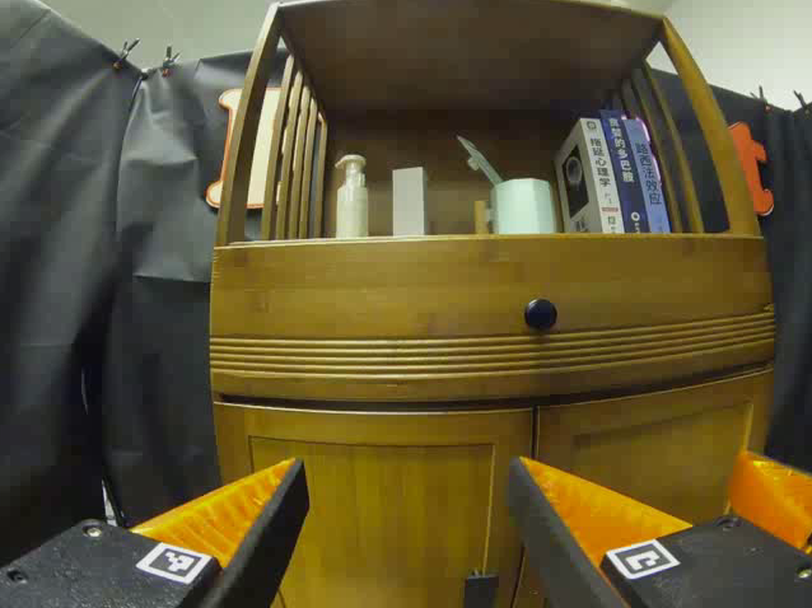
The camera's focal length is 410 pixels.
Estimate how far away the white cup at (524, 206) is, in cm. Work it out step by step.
Physical size ≈ 7.7 cm
Edge pixels: (491, 206), (554, 206)
Size in pixels = 554 - 491 = 63 px
Distance from the camera = focal length * physical size / size in pixels = 410 * 7.7 / 63 = 50.1 cm
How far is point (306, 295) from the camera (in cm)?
31.1
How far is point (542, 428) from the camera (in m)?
0.289
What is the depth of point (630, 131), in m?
0.518
